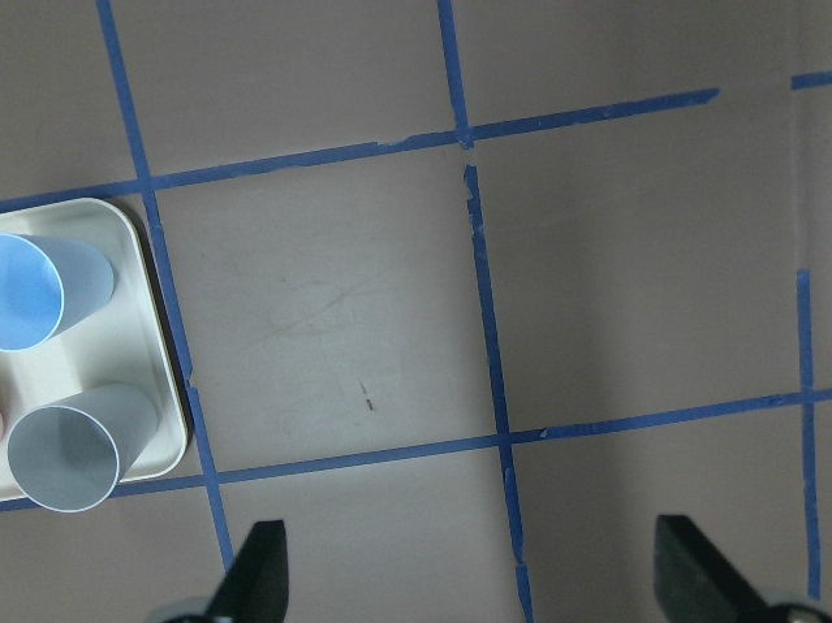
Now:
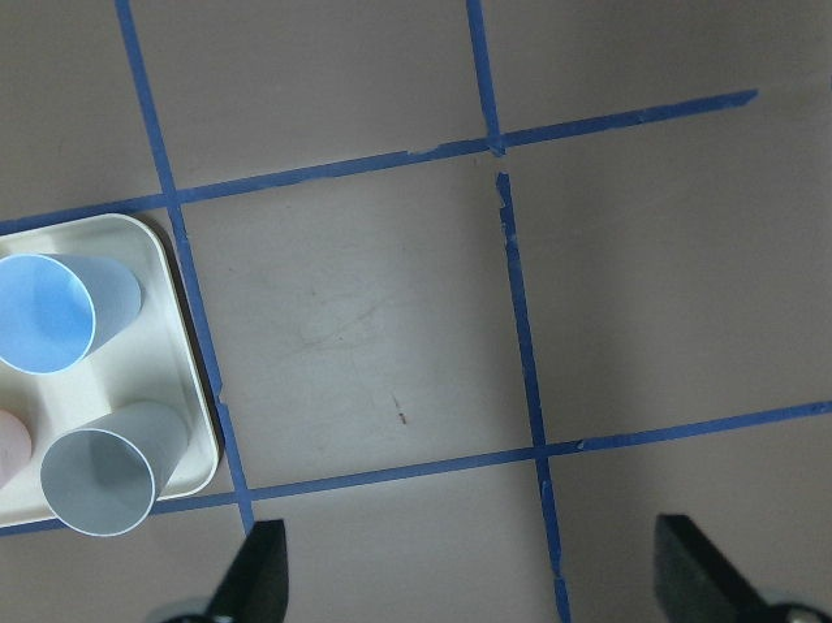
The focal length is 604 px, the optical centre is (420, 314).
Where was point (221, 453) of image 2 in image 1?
[190, 435]
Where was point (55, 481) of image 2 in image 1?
[23, 458]
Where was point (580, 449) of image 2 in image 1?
[542, 437]
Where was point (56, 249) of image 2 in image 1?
[31, 231]
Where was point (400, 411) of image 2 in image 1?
[367, 397]
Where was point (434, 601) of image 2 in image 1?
[399, 586]
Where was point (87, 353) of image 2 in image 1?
[55, 332]
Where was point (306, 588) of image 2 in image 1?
hidden
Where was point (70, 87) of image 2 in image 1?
[48, 73]
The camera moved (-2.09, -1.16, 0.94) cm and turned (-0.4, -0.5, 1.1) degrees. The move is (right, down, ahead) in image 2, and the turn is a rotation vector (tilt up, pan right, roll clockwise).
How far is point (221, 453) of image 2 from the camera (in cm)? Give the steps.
In image 1: (190, 435)
Lens distortion: small
Corrected for the turn = (190, 435) rotated by (0.4, 0.5, -1.1) degrees = (199, 435)
Parallax in x = 199 - 221 = -22 px
Pixels from centre = 199 - 420 = -221 px
Depth = (focal length * move right - pixels from centre * move ahead) / parallax = (604 * (-2.09) - (-221) * 0.94) / (-22) = (-1262.36 - (-207.74)) / (-22) = -1054.62 / (-22) = 47.9 cm
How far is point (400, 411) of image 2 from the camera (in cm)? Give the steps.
In image 1: (367, 397)
Lens distortion: small
Corrected for the turn = (367, 397) rotated by (0.4, 0.5, -1.1) degrees = (374, 394)
Parallax in x = 374 - 400 = -26 px
Pixels from centre = 374 - 420 = -46 px
Depth = (focal length * move right - pixels from centre * move ahead) / parallax = (604 * (-2.09) - (-46) * 0.94) / (-26) = (-1262.36 - (-43.24)) / (-26) = -1219.12 / (-26) = 46.9 cm
